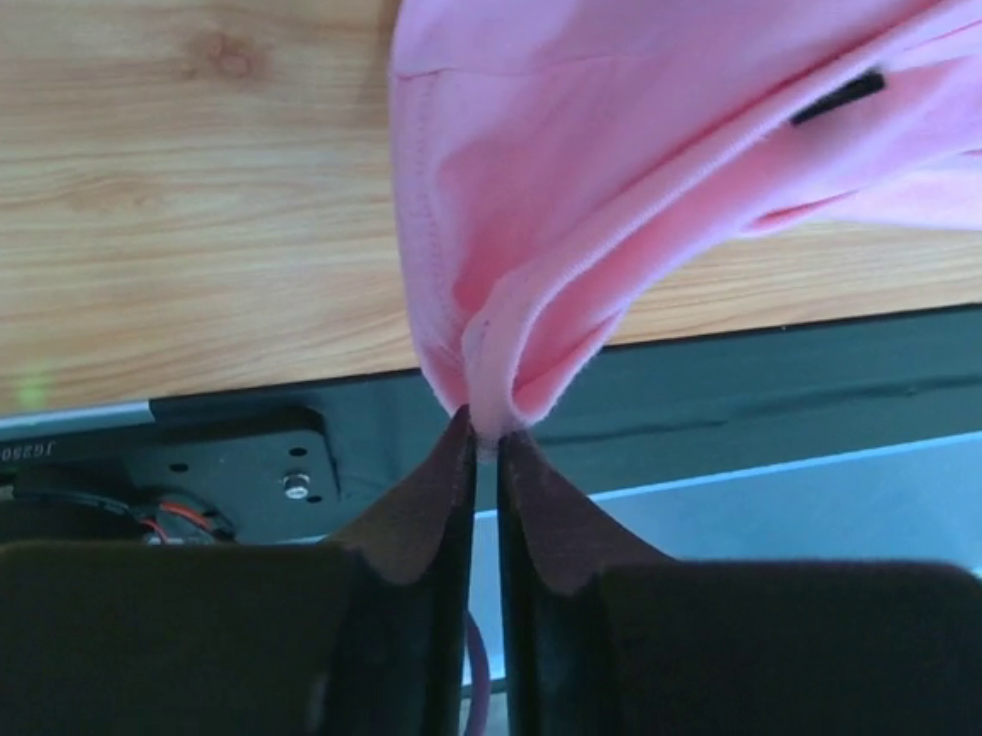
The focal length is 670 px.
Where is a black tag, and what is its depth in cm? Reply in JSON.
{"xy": [865, 86], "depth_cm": 15.2}
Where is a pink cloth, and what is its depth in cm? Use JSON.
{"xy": [603, 74], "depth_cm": 14.4}
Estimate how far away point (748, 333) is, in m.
0.25
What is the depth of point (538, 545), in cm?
7.6
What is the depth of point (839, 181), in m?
0.17
